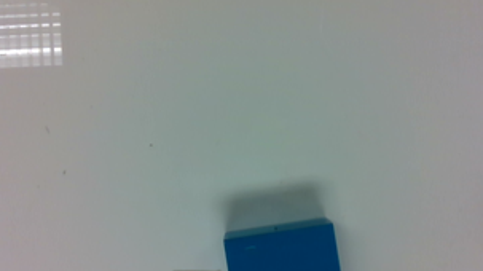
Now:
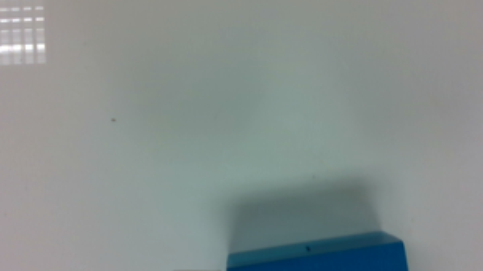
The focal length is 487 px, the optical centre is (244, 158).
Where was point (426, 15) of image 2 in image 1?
[354, 77]
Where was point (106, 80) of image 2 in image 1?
[146, 119]
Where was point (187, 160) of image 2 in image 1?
[198, 171]
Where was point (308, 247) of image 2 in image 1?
[276, 227]
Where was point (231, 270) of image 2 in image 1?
[227, 241]
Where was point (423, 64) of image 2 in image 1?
[352, 109]
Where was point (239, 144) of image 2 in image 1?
[233, 161]
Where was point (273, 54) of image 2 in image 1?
[254, 103]
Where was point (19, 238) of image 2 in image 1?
[91, 221]
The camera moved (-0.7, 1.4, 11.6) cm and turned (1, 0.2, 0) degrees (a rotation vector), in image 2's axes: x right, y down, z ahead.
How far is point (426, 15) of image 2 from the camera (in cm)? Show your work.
In image 1: (354, 77)
Lens distortion: small
Without the rotation = (354, 77) rotated by (-1, -0.2, 0) degrees = (352, 86)
Shift in x = 352 − 426 = -74 px
Pixels from centre = 352 − 244 = 108 px
Depth = (focal length × move right − pixels from centre × move ahead) ÷ shift = (487 × (-0.7) − 108 × 11.6) ÷ (-74) = (-340.9 − 1252.8) ÷ (-74) = -1593.7 ÷ (-74) = 21.5 cm
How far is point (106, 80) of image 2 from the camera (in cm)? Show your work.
In image 1: (146, 119)
Lens distortion: small
Without the rotation = (146, 119) rotated by (-1, -0.2, 0) degrees = (144, 128)
Shift in y = 128 − 80 = 48 px
Pixels from centre = 128 − 158 = -30 px
Depth = (focal length × move down − pixels from centre × move ahead) ÷ shift = (487 × 1.4 − (-30) × 11.6) ÷ 48 = (681.8 − (-348)) ÷ 48 = 1029.8 ÷ 48 = 21.5 cm
